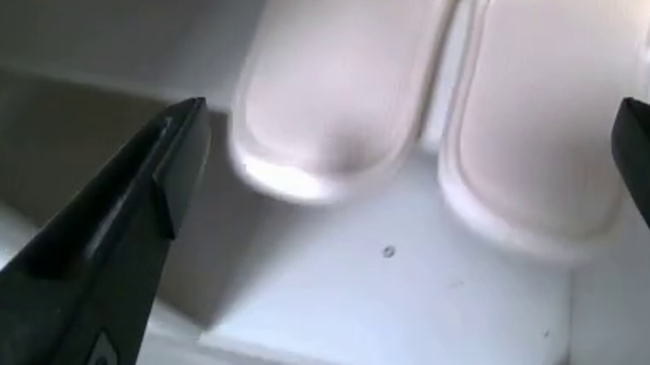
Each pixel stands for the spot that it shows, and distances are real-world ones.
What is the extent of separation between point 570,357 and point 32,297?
39.2 cm

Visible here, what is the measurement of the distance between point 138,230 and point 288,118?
118 mm

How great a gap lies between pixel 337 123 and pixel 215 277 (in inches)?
10.57

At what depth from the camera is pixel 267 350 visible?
1.392 ft

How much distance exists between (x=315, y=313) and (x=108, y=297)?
34.7cm

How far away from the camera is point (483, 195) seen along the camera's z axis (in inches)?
7.45

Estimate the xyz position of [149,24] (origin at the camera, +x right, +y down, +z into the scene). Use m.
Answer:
(-0.083, -0.076, 0.263)

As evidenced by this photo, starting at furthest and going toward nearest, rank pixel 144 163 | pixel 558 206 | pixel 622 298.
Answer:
1. pixel 622 298
2. pixel 558 206
3. pixel 144 163

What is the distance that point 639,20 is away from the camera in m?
0.21

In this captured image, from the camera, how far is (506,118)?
199 millimetres

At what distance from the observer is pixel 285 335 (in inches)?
16.58

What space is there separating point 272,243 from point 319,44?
249mm

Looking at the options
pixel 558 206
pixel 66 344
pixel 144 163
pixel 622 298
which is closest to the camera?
pixel 66 344

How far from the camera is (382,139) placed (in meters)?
0.20

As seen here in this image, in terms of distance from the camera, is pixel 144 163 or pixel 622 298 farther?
pixel 622 298

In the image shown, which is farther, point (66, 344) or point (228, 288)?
point (228, 288)

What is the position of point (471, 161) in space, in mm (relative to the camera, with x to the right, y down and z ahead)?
(53, -8, 194)

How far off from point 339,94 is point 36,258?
0.468ft

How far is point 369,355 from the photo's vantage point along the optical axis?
40.9 centimetres

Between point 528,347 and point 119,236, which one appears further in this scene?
point 528,347

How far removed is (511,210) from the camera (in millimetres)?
187

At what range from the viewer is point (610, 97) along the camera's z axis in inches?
7.91

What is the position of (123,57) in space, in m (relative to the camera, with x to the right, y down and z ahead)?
(-0.093, -0.058, 0.258)
